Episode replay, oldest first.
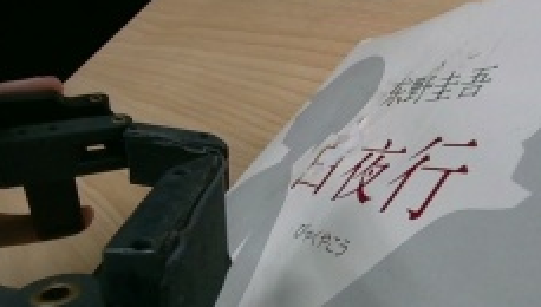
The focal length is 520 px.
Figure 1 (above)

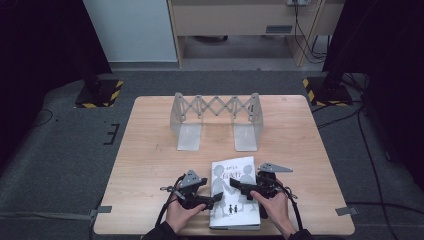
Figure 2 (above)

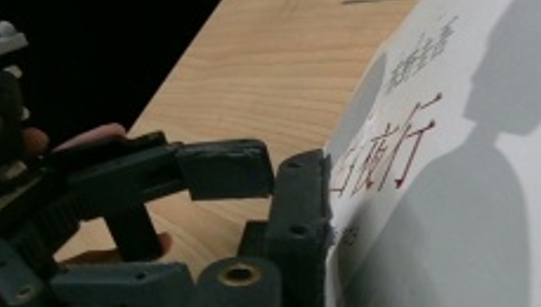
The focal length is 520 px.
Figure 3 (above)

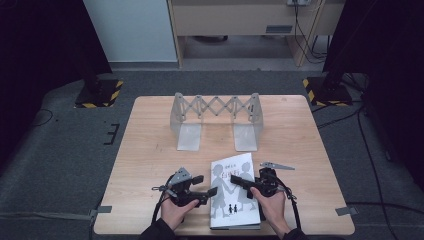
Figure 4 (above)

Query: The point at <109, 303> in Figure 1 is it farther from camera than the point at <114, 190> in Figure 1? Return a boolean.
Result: false
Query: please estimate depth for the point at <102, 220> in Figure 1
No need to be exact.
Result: It's roughly 29 cm from the lens.
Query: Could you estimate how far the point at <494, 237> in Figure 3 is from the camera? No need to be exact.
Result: Roughly 6 cm.
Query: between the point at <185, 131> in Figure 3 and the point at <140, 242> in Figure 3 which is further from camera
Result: The farther one is the point at <185, 131> in Figure 3.
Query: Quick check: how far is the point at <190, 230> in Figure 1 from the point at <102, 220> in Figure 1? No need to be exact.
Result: Looks like 22 cm.
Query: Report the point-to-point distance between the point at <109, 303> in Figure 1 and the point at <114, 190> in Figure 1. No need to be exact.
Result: Best guess: 24 cm.
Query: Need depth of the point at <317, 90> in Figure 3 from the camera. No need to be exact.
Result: Roughly 31 cm from the viewpoint.
